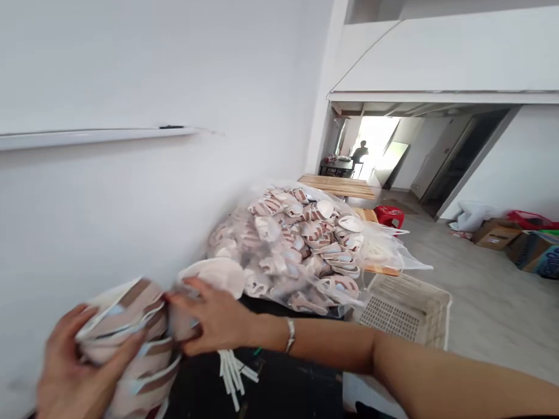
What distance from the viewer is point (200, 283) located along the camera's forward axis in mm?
317

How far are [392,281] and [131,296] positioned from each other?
1750 mm

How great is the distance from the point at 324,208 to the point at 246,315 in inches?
29.63

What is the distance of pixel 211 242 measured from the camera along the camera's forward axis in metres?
0.779

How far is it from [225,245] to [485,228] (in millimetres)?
3545

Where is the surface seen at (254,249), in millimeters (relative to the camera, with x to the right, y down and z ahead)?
(-89, 189, 680)

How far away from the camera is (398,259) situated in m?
0.831

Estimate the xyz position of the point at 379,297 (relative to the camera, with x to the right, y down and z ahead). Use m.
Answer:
(0.786, 0.916, 1.495)

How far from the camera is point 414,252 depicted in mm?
2597

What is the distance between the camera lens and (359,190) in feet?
6.360

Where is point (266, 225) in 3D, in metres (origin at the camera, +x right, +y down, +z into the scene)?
(-0.046, 0.075, 0.665)

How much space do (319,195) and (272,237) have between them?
0.435 meters

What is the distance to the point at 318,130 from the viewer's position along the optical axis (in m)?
2.224

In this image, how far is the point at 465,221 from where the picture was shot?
2.821 meters

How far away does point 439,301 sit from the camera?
1.343 meters

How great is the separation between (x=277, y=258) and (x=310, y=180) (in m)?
1.764

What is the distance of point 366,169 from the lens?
297.50 inches
